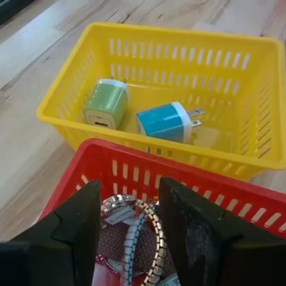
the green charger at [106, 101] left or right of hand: left
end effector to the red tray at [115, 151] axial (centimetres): 4.2
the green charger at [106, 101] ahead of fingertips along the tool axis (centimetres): 10.8
